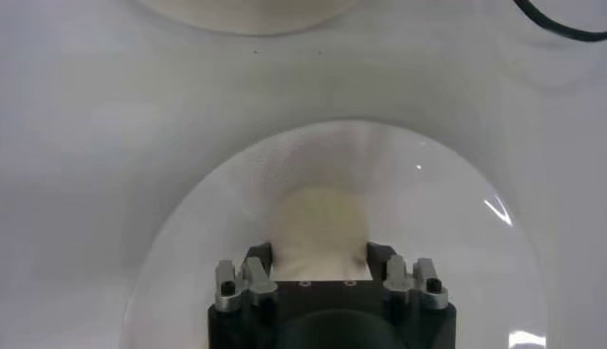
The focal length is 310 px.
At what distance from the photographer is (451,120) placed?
0.270 meters

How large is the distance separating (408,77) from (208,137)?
173 millimetres

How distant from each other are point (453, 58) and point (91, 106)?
295 mm

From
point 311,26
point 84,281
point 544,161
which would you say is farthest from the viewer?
point 544,161

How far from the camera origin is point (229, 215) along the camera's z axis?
222 millimetres

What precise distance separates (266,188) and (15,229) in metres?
0.176

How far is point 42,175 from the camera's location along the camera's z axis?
0.717 ft

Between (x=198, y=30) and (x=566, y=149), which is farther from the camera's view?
(x=566, y=149)

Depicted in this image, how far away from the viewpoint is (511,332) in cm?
26.6

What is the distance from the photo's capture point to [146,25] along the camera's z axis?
234mm

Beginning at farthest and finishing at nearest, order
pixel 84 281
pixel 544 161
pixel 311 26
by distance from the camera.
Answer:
1. pixel 544 161
2. pixel 311 26
3. pixel 84 281

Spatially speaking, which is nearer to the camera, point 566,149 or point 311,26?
point 311,26

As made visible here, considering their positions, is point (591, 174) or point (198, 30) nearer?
point (198, 30)

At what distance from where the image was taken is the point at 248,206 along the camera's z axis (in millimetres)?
225

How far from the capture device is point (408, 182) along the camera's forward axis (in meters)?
0.248

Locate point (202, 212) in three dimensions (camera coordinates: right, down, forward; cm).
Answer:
(-7.1, 2.2, 21.3)

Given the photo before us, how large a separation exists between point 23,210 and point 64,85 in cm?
9.2

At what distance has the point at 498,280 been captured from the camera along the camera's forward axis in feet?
0.858

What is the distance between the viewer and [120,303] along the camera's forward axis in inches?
8.74

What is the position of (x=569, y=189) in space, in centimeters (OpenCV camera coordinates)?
(24.4, 0.8, 28.6)

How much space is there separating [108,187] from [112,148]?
0.028 meters

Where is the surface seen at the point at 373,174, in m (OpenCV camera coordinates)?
(0.052, -0.004, 0.244)

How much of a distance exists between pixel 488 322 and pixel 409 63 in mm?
230
